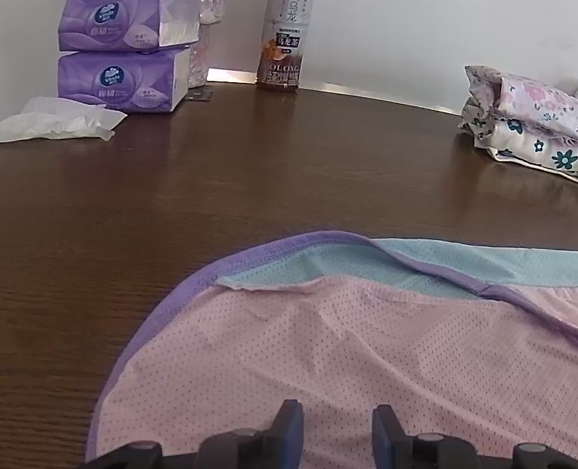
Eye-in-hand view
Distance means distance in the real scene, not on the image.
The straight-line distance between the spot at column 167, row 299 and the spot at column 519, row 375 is 174 mm.
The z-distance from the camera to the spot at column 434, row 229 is 328 mm.
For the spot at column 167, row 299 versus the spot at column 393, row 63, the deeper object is the spot at column 393, row 63.
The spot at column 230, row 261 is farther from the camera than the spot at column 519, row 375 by 55 mm.
